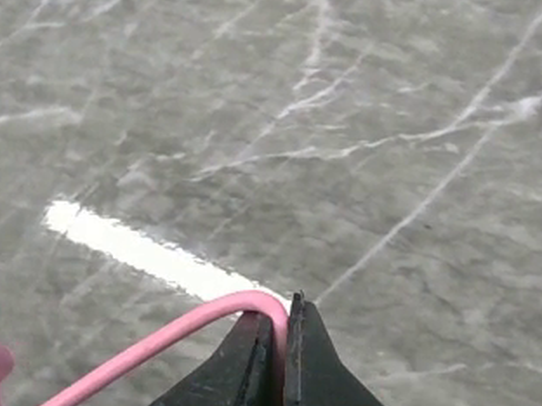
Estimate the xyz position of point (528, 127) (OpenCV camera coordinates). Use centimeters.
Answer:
(16.2, -4.7, 42.3)

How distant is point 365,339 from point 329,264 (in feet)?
0.163

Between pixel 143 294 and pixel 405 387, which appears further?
pixel 143 294

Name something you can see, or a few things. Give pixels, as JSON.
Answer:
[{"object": "pink cord", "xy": [164, 335]}]

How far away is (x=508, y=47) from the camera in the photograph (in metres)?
0.444

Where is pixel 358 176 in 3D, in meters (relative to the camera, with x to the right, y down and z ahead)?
(0.055, -0.016, 0.427)

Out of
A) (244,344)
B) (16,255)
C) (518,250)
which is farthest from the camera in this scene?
(16,255)

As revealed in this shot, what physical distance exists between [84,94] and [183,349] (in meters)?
0.190

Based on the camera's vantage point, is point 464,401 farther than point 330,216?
No

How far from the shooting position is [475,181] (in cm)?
41.5

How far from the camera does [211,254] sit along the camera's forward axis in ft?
1.385

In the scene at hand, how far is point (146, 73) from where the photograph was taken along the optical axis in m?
0.473

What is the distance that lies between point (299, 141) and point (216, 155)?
0.054 metres

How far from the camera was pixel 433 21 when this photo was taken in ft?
1.501

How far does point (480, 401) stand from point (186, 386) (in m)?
0.314

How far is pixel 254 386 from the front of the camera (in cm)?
9.7

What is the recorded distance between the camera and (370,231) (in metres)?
0.413

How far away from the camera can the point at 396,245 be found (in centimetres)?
40.8
